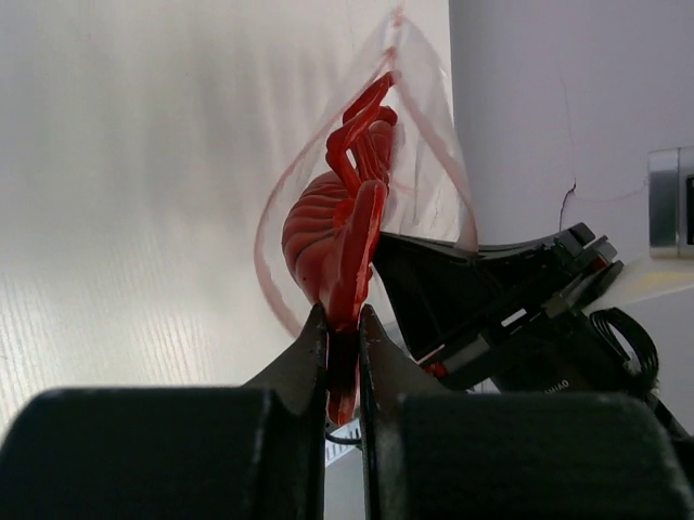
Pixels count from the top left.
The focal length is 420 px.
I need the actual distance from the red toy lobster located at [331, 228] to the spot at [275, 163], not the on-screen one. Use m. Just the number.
0.333
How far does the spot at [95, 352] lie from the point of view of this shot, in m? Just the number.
0.362
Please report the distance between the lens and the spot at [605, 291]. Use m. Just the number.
0.169
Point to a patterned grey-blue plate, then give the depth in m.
not found
